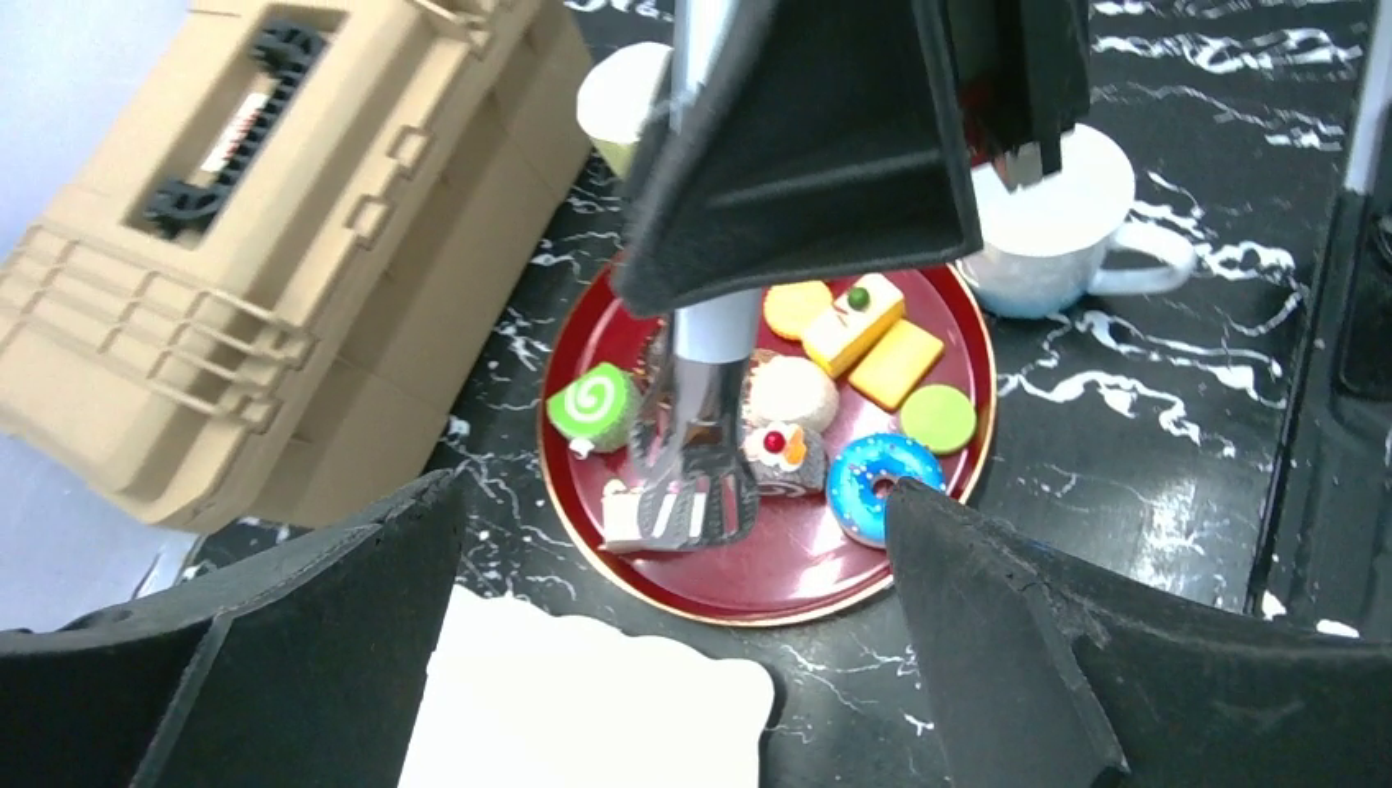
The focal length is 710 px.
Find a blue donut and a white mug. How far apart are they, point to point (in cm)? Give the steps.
Blue donut: at (887, 455), depth ≈ 41.6 cm
White mug: at (1056, 222), depth ≈ 38.1 cm
Gap in the image plane ≈ 15.2 cm
Depth gap = 41.6 − 38.1 = 3.5 cm
Total distance = √(gap in the image plane² + depth gap²) = √(15.2² + 3.5²) = 15.6 cm
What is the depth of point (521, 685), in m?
0.461
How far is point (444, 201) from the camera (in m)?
0.473
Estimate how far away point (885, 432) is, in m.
0.449
